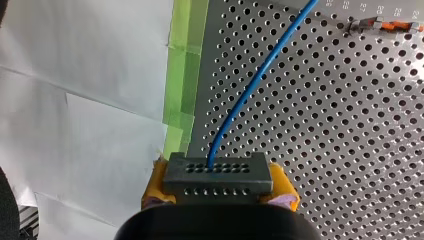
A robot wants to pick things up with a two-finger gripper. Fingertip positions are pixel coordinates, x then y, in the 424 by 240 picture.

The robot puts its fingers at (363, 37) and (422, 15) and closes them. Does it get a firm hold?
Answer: Yes

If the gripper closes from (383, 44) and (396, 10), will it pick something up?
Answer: Yes

